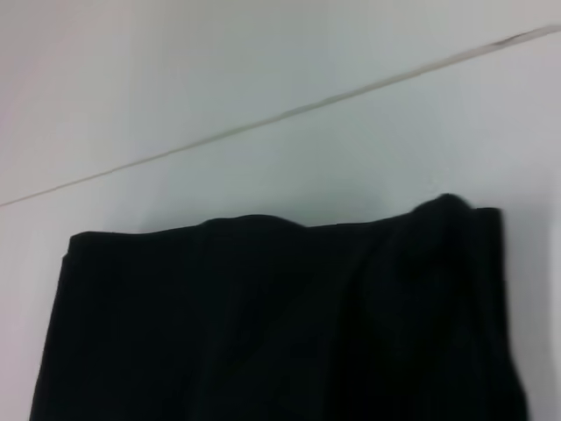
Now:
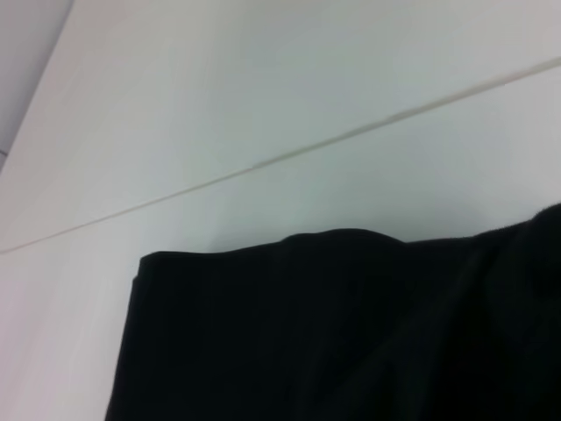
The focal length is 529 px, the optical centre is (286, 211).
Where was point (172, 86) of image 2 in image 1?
[110, 58]
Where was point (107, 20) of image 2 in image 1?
out of view
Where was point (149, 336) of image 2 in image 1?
[77, 314]
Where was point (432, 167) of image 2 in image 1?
[345, 155]
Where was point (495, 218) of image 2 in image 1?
[394, 206]
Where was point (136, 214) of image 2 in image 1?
[73, 190]
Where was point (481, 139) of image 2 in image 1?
[388, 130]
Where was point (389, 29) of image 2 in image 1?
[315, 14]
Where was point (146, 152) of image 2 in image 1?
[84, 126]
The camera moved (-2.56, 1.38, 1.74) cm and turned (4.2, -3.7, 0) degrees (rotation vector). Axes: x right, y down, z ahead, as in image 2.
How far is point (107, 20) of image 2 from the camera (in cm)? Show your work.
In image 1: out of view, so can't triangulate
Depth: about 76.4 cm
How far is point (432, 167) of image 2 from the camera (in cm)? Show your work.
In image 1: (345, 155)
Lens distortion: small
Without the rotation = (345, 155) rotated by (-4.2, 3.7, 0) degrees = (380, 194)
Shift in x = 380 - 432 = -52 px
Pixels from centre = 380 - 286 = 94 px
Depth = (focal length * move right - pixels from centre * move ahead) / shift = (529 * (-2.56) - 94 * 1.74) / (-52) = (-1354.24 - 163.56) / (-52) = -1517.8 / (-52) = 29.2 cm
